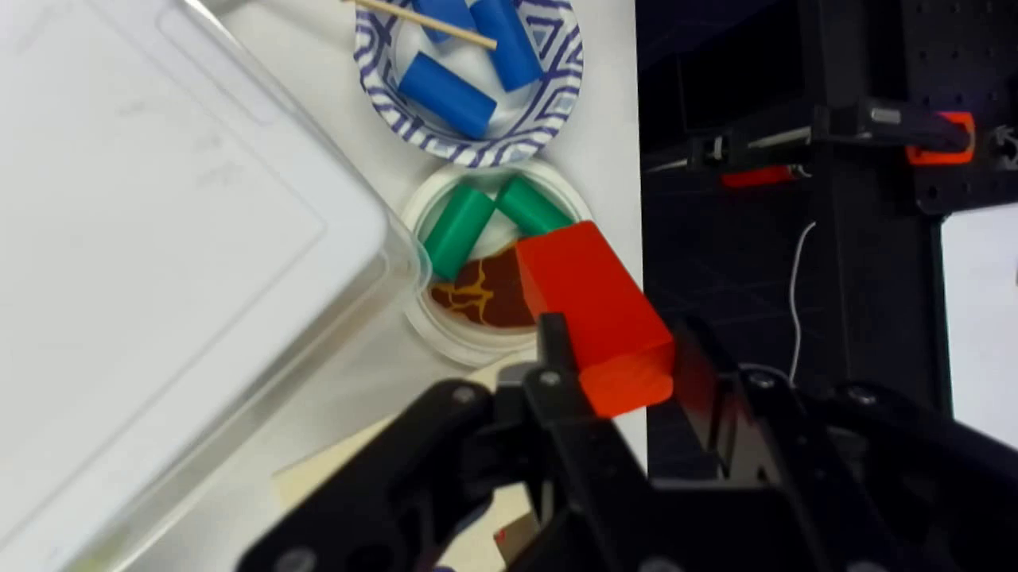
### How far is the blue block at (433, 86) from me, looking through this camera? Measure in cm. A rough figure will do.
37

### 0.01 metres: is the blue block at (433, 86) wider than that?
yes

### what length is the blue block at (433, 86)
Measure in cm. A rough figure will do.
6

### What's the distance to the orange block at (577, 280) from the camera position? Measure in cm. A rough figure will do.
18

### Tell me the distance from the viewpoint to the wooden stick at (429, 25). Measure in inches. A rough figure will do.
14

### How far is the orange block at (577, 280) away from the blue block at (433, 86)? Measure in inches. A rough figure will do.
9

